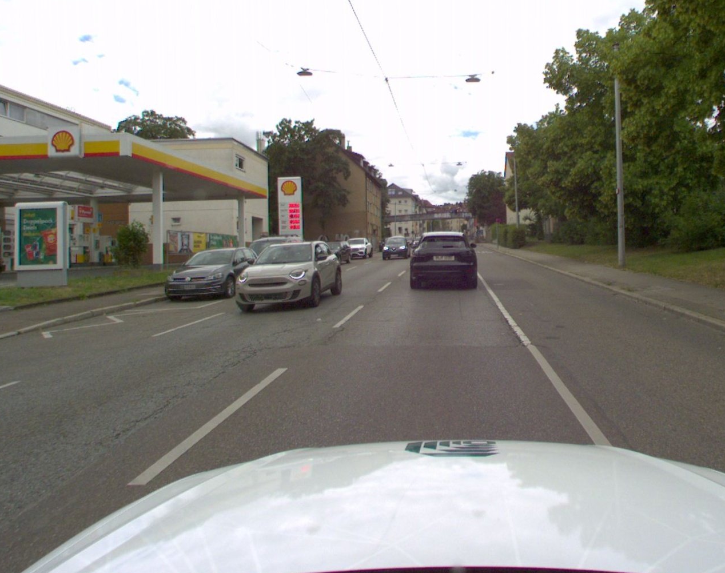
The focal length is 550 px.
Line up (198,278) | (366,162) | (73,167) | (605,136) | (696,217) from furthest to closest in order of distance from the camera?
1. (366,162)
2. (73,167)
3. (605,136)
4. (696,217)
5. (198,278)

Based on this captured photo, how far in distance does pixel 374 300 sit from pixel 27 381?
24.8 feet

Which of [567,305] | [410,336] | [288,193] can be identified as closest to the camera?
[410,336]

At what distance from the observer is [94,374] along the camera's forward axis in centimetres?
749

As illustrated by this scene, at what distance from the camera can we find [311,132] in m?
67.4

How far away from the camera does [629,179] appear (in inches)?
837

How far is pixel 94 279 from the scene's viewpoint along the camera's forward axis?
20.8 m

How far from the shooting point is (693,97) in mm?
12483

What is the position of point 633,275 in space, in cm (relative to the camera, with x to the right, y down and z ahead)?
(844, -32, 1621)

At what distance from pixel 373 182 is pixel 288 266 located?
65.5 meters

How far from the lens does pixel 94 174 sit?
28.6 metres

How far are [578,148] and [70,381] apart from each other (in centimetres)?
2316

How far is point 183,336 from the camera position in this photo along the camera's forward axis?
10.0 m

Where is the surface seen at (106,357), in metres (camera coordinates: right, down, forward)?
(-3.52, 0.94, 8.57)

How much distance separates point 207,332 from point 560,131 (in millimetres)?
21031

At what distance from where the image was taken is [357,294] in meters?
15.2

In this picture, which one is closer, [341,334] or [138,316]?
[341,334]

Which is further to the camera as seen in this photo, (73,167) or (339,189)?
(339,189)

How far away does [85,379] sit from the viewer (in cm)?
718

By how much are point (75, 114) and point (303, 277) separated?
146 ft

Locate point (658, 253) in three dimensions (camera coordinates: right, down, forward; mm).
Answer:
(11931, -1247, 20739)

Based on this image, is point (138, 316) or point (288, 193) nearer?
point (138, 316)

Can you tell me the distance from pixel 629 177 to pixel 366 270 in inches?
491
